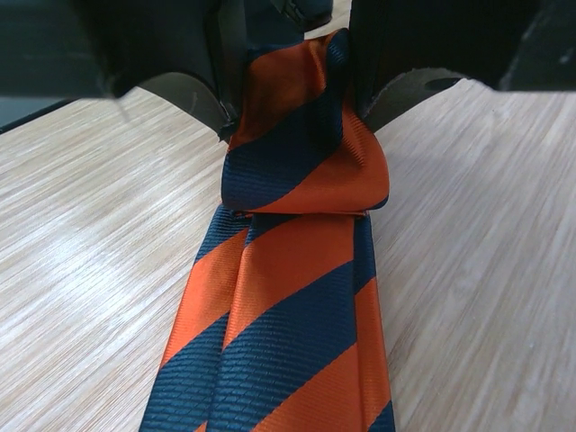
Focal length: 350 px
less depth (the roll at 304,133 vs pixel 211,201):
The roll at 304,133.
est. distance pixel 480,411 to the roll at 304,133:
8.0 cm.
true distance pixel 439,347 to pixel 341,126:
6.2 cm.
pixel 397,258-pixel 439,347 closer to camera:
Pixel 439,347.
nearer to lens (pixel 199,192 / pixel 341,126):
Pixel 341,126.
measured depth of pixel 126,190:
15.4 cm.
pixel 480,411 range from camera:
7.7 cm.
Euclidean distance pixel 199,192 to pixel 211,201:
0.9 cm.
